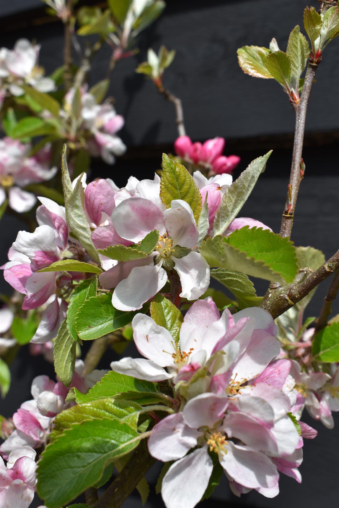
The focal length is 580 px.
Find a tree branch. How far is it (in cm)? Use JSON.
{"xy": [297, 155], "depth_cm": 24.8}
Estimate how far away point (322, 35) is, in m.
0.246
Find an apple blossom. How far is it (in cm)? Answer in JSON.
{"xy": [151, 266], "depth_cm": 22.6}
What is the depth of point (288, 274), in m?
0.189
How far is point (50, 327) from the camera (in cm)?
25.3
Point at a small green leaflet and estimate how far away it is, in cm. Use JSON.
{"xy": [97, 412], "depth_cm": 20.7}
